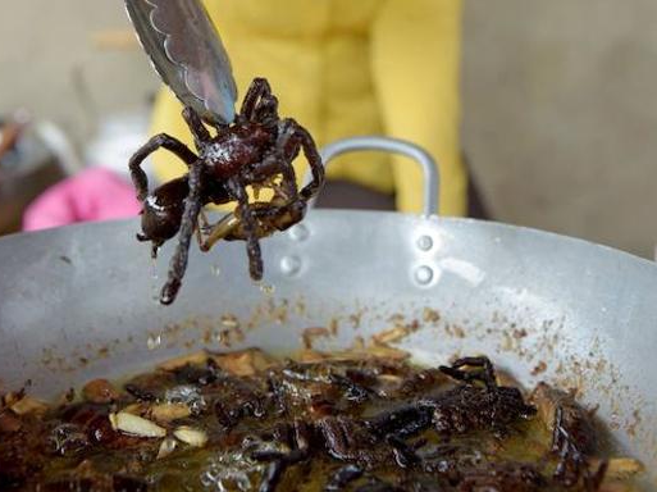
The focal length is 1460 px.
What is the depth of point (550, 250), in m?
0.569
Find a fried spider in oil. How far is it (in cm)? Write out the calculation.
Location: (227, 183)
Edges: (140, 240), (301, 127)
Size in pixels = sqrt((301 - 140)^2 + (240 - 127)^2) = 197 px
Actual size: about 6.4 cm
Distance = focal length * actual size / size in pixels = 1460 * 6.4 / 197 = 47.4 cm
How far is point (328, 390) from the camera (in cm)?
56.5
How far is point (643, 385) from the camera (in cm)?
53.1
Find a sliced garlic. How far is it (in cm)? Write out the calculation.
Location: (136, 426)
Edges: (109, 418), (167, 433)
Size in pixels = sqrt((167 - 109)^2 + (433 - 418)^2) = 60 px
Actual size: about 2.2 cm
Distance = focal length * actual size / size in pixels = 1460 * 2.2 / 60 = 53.5 cm
